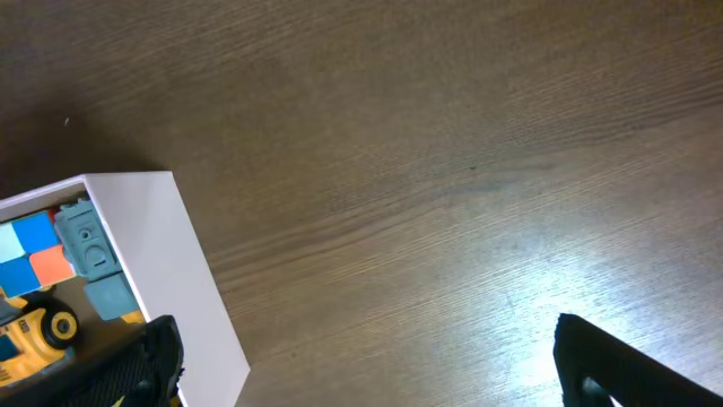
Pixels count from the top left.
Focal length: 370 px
Sideways adjustment for the multicoloured cube? Answer: For the multicoloured cube: 22.6 centimetres left.
What forward distance along the approach axis separates the fingertips from the yellow toy vehicle? Answer: Roughly 13.4 centimetres ahead of the tips.
Camera-to-multicoloured cube range? Answer: Roughly 25.4 centimetres.
What left-right shift would put the TCP in line with the yellow toy vehicle? Answer: It comes to 24.2 centimetres left.
